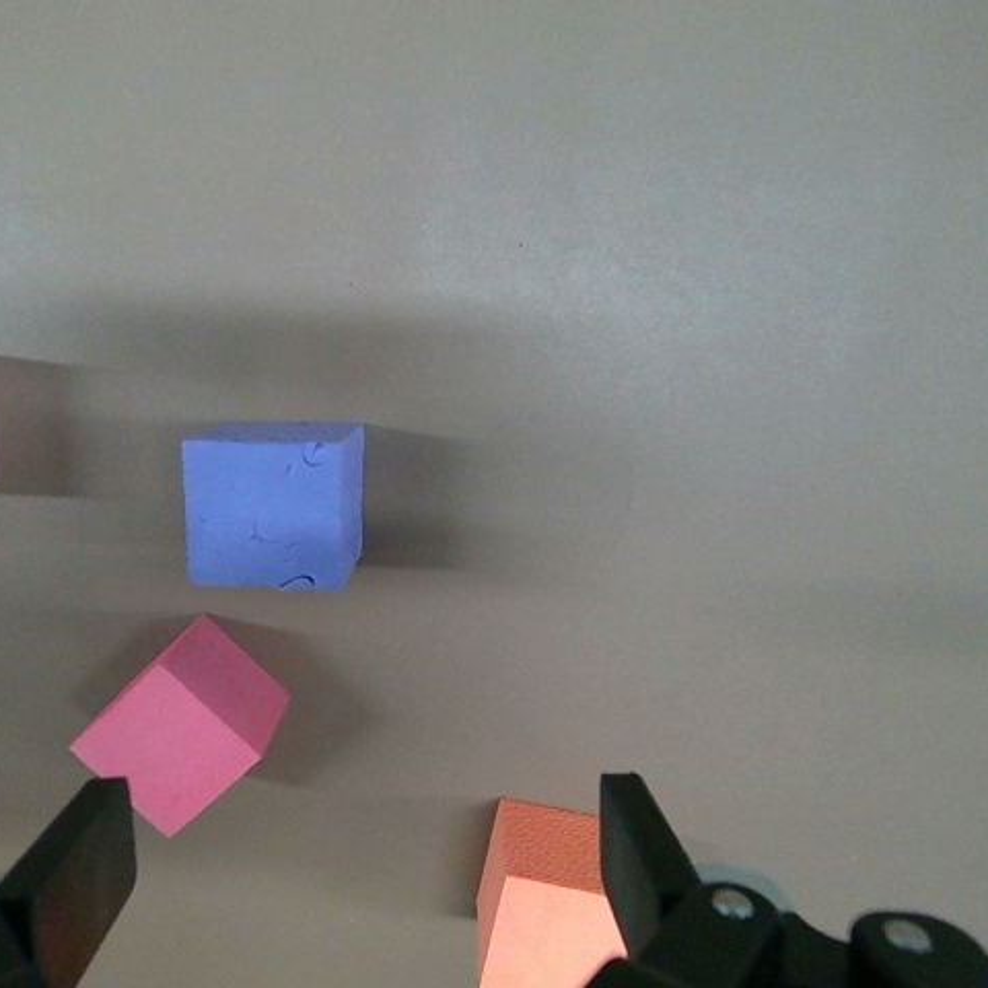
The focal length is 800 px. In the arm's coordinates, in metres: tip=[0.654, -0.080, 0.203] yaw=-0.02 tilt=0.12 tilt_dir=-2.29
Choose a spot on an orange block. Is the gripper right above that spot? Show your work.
Orange block: pixel (550, 935)
Going straight down, the gripper lands at: (426, 533)
Gap right in the picture ≈ 0.054 m
Gap up in the picture ≈ -0.165 m
Picture right, in the arm's axes = (cos(yaw), sin(yaw)) = (cos(-0.02), sin(-0.02)) = (1.000, -0.020)
Picture up, in the arm's axes = (-sin(yaw), cos(yaw)) = (0.020, 1.000)
Move = gap right × picture right + gap up × picture up = 0.054 × (1.000, -0.020) + (-0.165) × (0.020, 1.000) = (0.051, -0.166) m
Target = tip + move = (0.654, -0.080) + (0.051, -0.166) = (0.705, -0.246) m
Distance to move = √(0.051² + (-0.166)²) = 0.174 m
Lined up (within 0.02 m)? 0.174 ≥ 0.02, so no
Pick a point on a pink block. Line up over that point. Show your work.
Pink block: pixel (194, 721)
Going straight down, the gripper lands at: (426, 533)
Gap right in the picture ≈ -0.095 m
Gap up in the picture ≈ -0.066 m
Picture right, in the arm's axes = (cos(yaw), sin(yaw)) = (cos(-0.02), sin(-0.02)) = (1.000, -0.020)
Picture up, in the arm's axes = (-sin(yaw), cos(yaw)) = (0.020, 1.000)
Move = gap right × picture right + gap up × picture up = -0.095 × (1.000, -0.020) + (-0.066) × (0.020, 1.000) = (-0.096, -0.064) m
Target = tip + move = (0.654, -0.080) + (-0.096, -0.064) = (0.558, -0.144) m
Distance to move = √((-0.096)² + (-0.064)²) = 0.115 m
Lined up before the move (within 0.02 m)? 0.115 ≥ 0.02, so no
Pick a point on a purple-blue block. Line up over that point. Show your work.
Purple-blue block: pixel (272, 484)
Going straight down, the gripper lands at: (426, 533)
Gap right in the picture ≈ -0.056 m
Gap up in the picture ≈ 0.035 m
Picture right, in the arm's axes = (cos(yaw), sin(yaw)) = (cos(-0.02), sin(-0.02)) = (1.000, -0.020)
Picture up, in the arm's axes = (-sin(yaw), cos(yaw)) = (0.020, 1.000)
Move = gap right × picture right + gap up × picture up = -0.056 × (1.000, -0.020) + 0.035 × (0.020, 1.000) = (-0.055, 0.036) m
Target = tip + move = (0.654, -0.080) + (-0.055, 0.036) = (0.599, -0.044) m
Distance to move = √((-0.055)² + 0.036²) = 0.066 m
Lined up before the move (within 0.02 m)? 0.066 ≥ 0.02, so no
